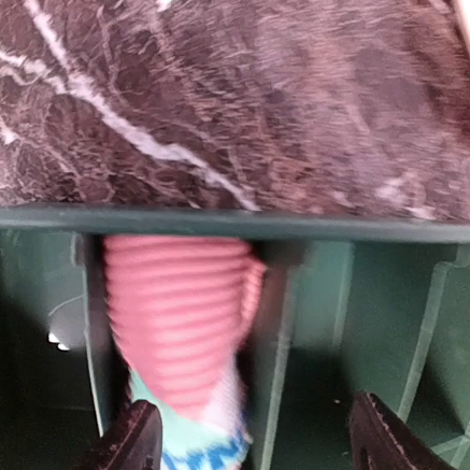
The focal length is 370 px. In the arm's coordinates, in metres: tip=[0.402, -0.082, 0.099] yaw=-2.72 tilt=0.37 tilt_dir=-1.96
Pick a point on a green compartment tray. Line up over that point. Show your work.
Green compartment tray: pixel (444, 321)
Where the gripper would land: (234, 369)
Error right in the picture: about 0.131 m
Error up in the picture: about -0.021 m, after correcting for the viewing angle (in raw pixels, the point is above the landing spot)
Picture right, in the arm's axes = (cos(yaw), sin(yaw)) = (cos(-2.72), sin(-2.72)) = (-0.912, -0.409)
Picture up, in the arm's axes = (-sin(yaw), cos(yaw)) = (0.409, -0.912)
Move = error right * picture right + error up * picture up = 0.131 * (-0.912, -0.409) + (-0.021) * (0.409, -0.912) = (-0.128, -0.034) m
New position = tip + move = (0.402, -0.082) + (-0.128, -0.034) = (0.274, -0.116) m
Length of the move = sqrt((-0.128)^2 + (-0.034)^2) = 0.132 m
Lined up already (within 0.02 m)? 0.132 >= 0.02, so no
